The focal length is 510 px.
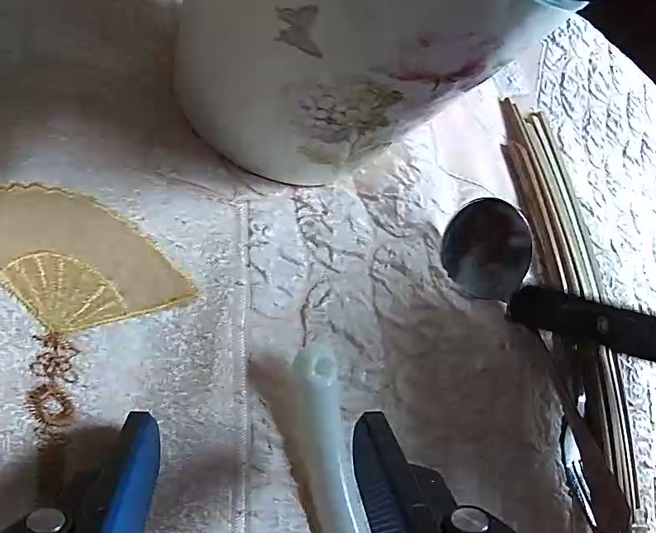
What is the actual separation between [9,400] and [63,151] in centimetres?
7.9

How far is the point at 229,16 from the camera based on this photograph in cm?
12.6

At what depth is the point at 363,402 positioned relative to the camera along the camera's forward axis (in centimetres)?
15.9

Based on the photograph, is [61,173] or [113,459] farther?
[61,173]

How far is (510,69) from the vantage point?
28.6 centimetres

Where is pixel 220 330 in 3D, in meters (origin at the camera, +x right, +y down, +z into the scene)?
(-0.031, 0.019, 0.145)

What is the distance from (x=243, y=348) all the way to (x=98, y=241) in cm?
5.3

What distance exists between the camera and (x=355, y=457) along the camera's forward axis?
0.374 feet

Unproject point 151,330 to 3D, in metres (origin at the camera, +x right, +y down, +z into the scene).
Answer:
(-0.049, 0.018, 0.135)

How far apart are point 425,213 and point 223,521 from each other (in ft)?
0.47

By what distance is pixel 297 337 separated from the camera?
0.16 metres

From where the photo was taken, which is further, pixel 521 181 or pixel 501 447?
pixel 521 181

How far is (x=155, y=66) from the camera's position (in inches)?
6.78

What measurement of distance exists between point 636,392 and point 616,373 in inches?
1.25

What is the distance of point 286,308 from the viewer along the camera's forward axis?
16.0cm

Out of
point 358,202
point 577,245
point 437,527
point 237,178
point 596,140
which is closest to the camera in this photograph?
point 437,527

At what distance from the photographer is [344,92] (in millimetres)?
134

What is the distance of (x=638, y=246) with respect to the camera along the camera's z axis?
320 millimetres

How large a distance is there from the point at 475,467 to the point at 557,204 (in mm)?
159

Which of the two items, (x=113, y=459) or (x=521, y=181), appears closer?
(x=113, y=459)

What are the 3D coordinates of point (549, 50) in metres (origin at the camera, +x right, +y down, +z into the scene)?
(0.152, -0.144, 0.296)

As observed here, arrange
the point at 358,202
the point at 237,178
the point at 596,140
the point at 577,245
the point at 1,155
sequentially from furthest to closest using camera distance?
the point at 596,140 > the point at 577,245 > the point at 358,202 > the point at 237,178 > the point at 1,155
